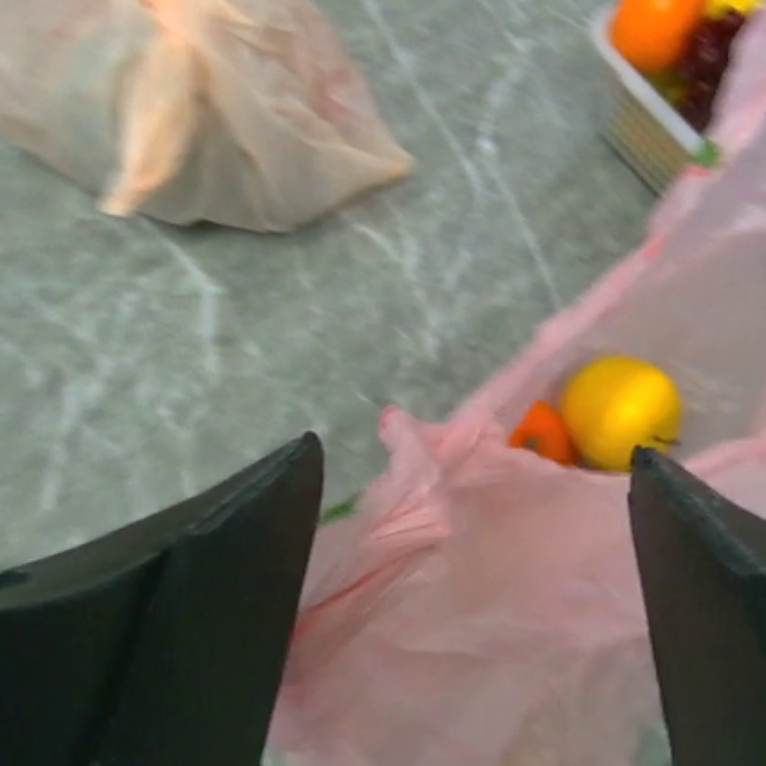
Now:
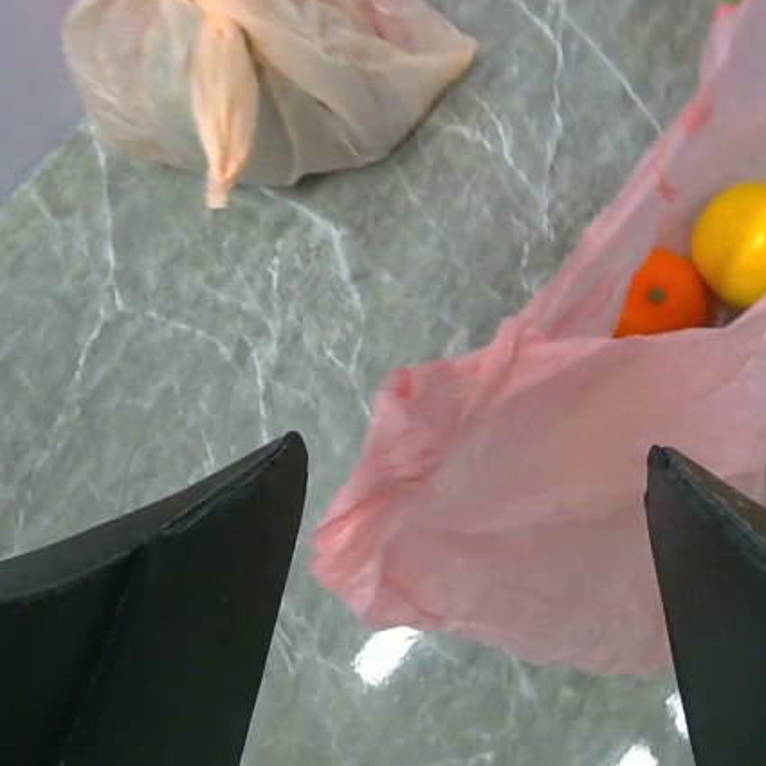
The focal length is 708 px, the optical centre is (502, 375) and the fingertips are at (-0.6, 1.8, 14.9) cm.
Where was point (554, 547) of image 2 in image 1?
[462, 685]
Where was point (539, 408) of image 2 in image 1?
[474, 515]
